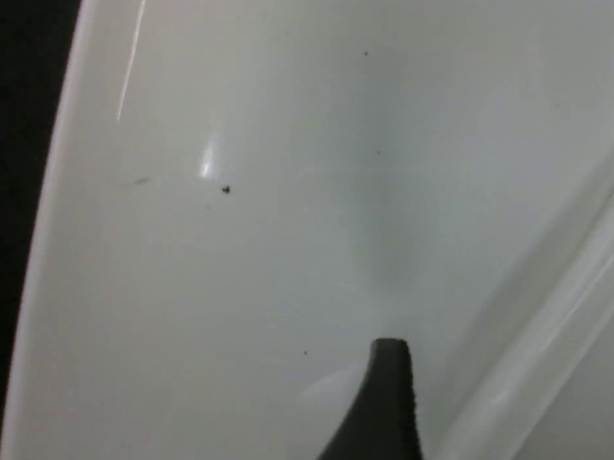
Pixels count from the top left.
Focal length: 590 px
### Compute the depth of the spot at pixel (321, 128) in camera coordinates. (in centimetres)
13.9 centimetres

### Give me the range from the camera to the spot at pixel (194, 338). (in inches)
5.6 inches

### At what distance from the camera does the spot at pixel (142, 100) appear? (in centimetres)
13.7 centimetres

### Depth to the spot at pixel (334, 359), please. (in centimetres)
14.2 centimetres

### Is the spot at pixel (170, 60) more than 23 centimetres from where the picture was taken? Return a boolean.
false

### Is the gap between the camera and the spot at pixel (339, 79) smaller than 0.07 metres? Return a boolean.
false

